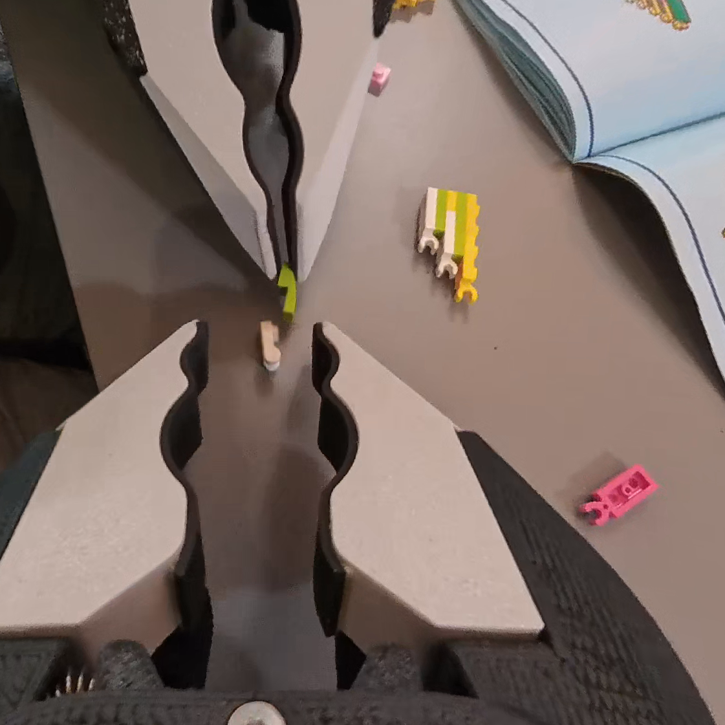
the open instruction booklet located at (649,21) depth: 0.220 m.
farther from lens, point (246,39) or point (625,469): Point (246,39).
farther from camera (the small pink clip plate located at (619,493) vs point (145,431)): The small pink clip plate located at (619,493).
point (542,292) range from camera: 0.185 m.
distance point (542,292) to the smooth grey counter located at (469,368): 0.038 m.
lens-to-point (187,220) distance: 0.168 m.
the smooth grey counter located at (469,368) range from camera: 0.170 m.
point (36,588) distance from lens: 0.060 m.
